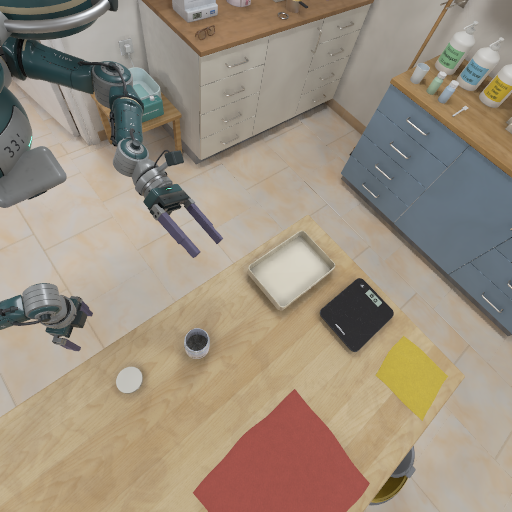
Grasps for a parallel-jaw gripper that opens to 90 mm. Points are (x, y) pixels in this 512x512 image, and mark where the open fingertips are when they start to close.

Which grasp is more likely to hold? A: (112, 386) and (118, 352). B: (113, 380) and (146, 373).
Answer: B

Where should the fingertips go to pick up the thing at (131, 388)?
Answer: [[128, 363], [131, 396]]

